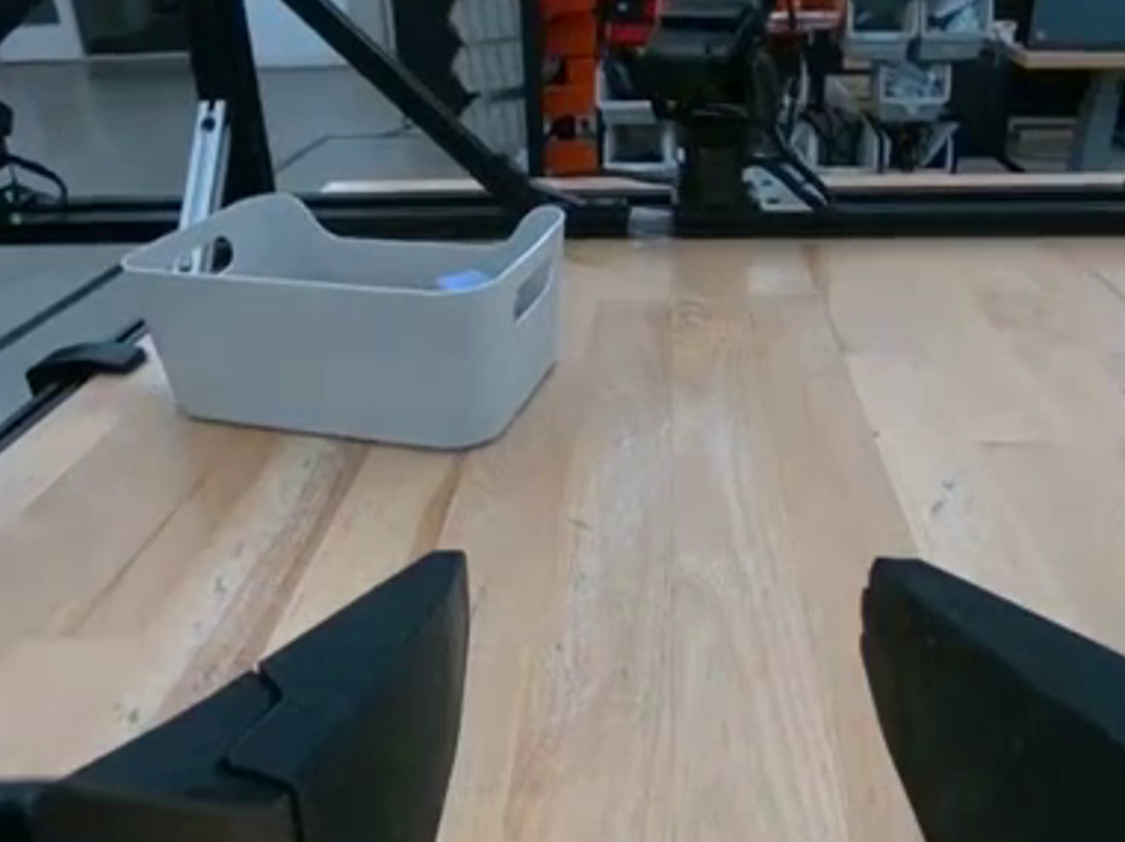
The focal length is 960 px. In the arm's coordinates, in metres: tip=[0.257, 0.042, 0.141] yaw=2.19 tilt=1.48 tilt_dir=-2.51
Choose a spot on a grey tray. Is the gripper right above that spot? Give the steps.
Grey tray: pixel (361, 344)
Going straight down, the gripper lands: below the picture
Offset right in the picture ≈ -0.112 m
Offset up in the picture ≈ 0.322 m
Picture right, in the arm's axes = (cos(yaw), sin(yaw)) = (cos(2.19), sin(2.19)) = (-0.580, 0.814)
Picture up, in the arm's axes = (-sin(yaw), cos(yaw)) = (-0.814, -0.580)
Move = offset right × picture right + offset up × picture up = -0.112 × (-0.580, 0.814) + 0.322 × (-0.814, -0.580) = (-0.197, -0.278) m
New position = tip + move = (0.257, 0.042) + (-0.197, -0.278) = (0.060, -0.236) m
Length of the move = √((-0.197)² + (-0.278)²) = 0.341 m
Lined up (within 0.02 m)? 0.341 ≥ 0.02, so no
